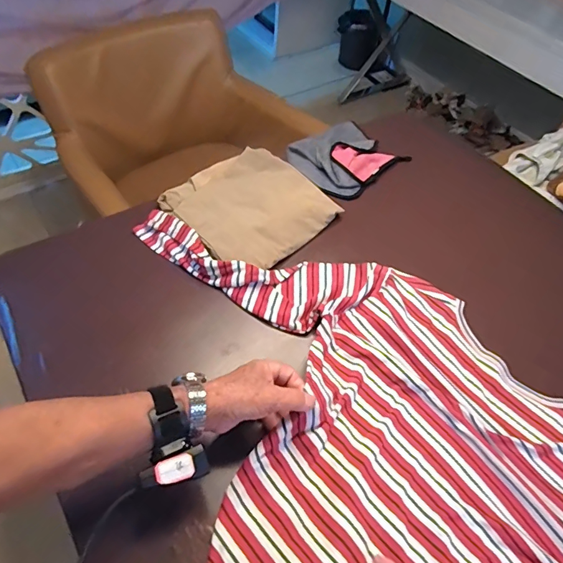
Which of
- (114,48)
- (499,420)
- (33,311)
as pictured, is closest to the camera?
(499,420)

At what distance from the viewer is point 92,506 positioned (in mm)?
472

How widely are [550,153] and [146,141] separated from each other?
1.20 m

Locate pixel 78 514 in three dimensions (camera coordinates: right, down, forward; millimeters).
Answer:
(-223, 255, 468)

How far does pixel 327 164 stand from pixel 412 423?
535 mm

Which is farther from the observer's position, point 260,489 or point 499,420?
point 499,420

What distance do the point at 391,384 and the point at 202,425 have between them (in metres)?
0.28

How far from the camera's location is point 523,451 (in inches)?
21.94

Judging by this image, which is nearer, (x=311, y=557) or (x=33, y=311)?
(x=311, y=557)

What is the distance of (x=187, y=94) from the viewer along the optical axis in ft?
4.44

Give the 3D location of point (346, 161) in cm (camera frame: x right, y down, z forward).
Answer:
(13.5, -24.8, 88.1)

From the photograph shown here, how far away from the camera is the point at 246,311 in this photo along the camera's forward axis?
67.4 centimetres

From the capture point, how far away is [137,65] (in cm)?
122.9

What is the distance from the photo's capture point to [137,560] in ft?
1.54

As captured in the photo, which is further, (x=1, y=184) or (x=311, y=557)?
(x=1, y=184)

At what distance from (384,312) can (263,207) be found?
284 millimetres

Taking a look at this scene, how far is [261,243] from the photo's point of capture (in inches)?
28.23

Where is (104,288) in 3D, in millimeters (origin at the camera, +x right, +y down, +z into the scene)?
(-333, 14, 804)

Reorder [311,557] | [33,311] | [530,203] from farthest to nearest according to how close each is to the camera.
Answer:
[530,203] → [33,311] → [311,557]

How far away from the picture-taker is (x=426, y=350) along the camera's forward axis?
648mm

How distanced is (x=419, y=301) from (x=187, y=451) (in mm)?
438

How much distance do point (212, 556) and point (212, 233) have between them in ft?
1.50

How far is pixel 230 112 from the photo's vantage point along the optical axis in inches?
55.42
